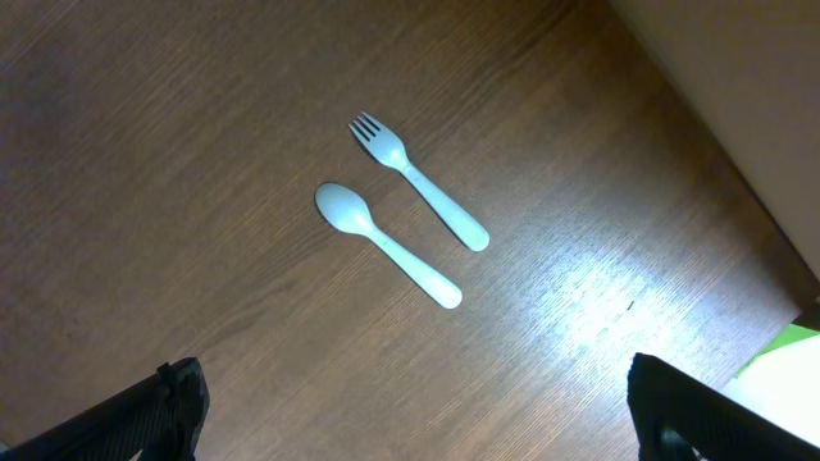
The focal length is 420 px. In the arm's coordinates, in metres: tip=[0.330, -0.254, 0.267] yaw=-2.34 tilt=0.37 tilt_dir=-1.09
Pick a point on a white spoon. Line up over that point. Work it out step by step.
White spoon: pixel (342, 206)
Going straight down, the gripper lands at: (369, 245)
Gap right in the image ≈ -0.023 m
Gap up in the image ≈ 0.035 m
Image right, in the arm's axes = (cos(yaw), sin(yaw)) = (cos(-2.34), sin(-2.34)) = (-0.696, -0.718)
Image up, in the arm's axes = (-sin(yaw), cos(yaw)) = (0.718, -0.696)
Move = gap right × image right + gap up × image up = -0.023 × (-0.696, -0.718) + 0.035 × (0.718, -0.696) = (0.041, -0.008) m
Goal = tip + move = (0.330, -0.254) + (0.041, -0.008) = (0.371, -0.262) m
Length of the move = √(0.041² + (-0.008)²) = 0.042 m
Lined up to begin with (within 0.02 m)? 0.042 ≥ 0.02, so no
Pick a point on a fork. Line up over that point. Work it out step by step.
Fork: pixel (377, 138)
Going straight down, the gripper lands at: (369, 245)
Gap right in the image ≈ 0.006 m
Gap up in the image ≈ 0.092 m
Image right, in the arm's axes = (cos(yaw), sin(yaw)) = (cos(-2.34), sin(-2.34)) = (-0.696, -0.718)
Image up, in the arm's axes = (-sin(yaw), cos(yaw)) = (0.718, -0.696)
Move = gap right × image right + gap up × image up = 0.006 × (-0.696, -0.718) + 0.092 × (0.718, -0.696) = (0.062, -0.068) m
Goal = tip + move = (0.330, -0.254) + (0.062, -0.068) = (0.392, -0.322) m
Length of the move = √(0.062² + (-0.068)²) = 0.092 m
Lined up to begin with (within 0.02 m)? 0.092 ≥ 0.02, so no
